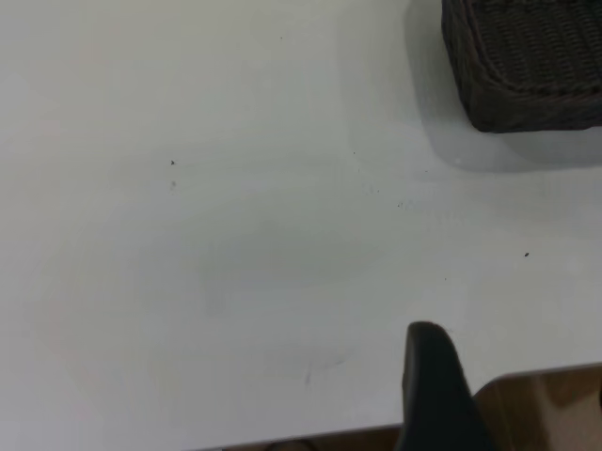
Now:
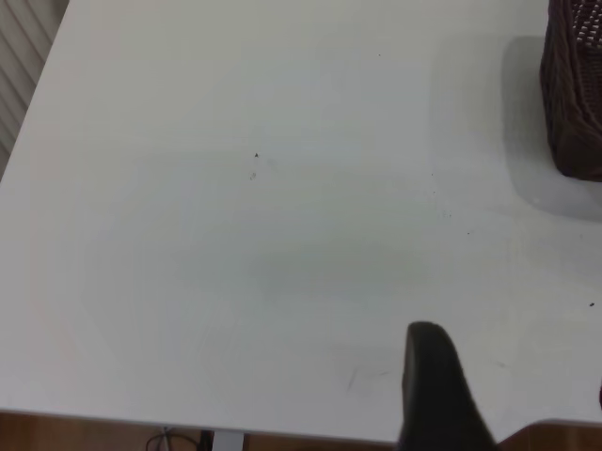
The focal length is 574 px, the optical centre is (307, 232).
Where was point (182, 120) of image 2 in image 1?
[86, 139]
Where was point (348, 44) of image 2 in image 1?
[246, 31]
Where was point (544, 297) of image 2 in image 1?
[480, 255]
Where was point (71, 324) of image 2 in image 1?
[7, 378]
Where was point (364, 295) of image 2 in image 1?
[308, 287]
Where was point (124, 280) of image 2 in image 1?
[55, 320]
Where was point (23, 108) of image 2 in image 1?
out of view
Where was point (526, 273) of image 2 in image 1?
[460, 235]
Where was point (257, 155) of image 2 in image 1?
[173, 162]
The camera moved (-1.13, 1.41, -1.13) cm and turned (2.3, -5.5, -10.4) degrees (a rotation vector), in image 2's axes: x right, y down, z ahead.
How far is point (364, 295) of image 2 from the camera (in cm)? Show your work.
Same point in image 1: (308, 287)
Lens distortion: small
Without the rotation = (308, 287) rotated by (-2.3, 5.5, 10.4) degrees = (351, 315)
Parallax in y = 315 - 295 = 20 px
Pixels from centre = 315 - 232 = 83 px
Depth = (focal length * move down - pixels from centre * move ahead) / parallax = (574 * 1.41 - 83 * (-1.13)) / 20 = (809.34 - (-93.79)) / 20 = 903.13 / 20 = 45.2 cm
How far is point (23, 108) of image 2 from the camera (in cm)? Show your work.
Same point in image 1: out of view, so can't triangulate
Estimated depth ≈ 84.9 cm
